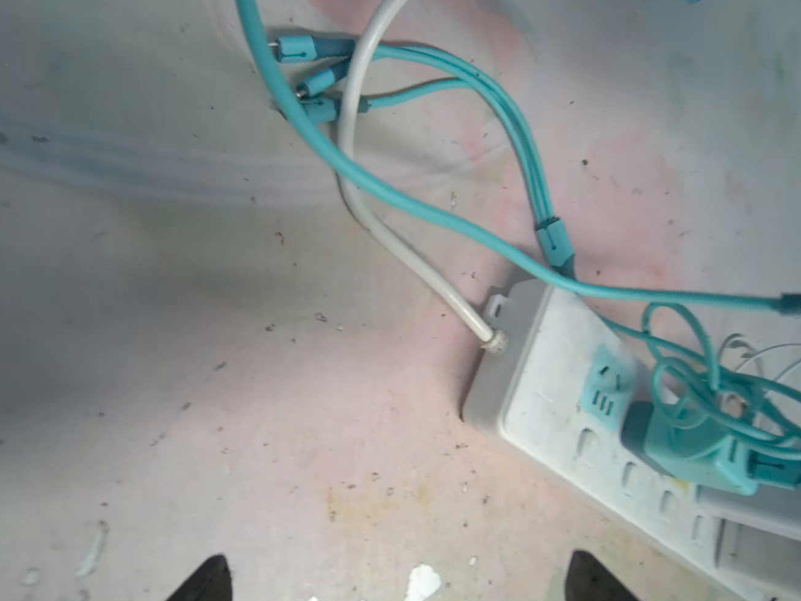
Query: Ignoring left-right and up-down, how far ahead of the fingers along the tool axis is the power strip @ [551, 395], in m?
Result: 0.094 metres forward.
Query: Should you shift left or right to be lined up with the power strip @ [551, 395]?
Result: I'd say right.
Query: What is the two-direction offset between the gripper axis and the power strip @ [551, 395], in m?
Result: It's 0.071 metres right and 0.025 metres down in the gripper's frame.
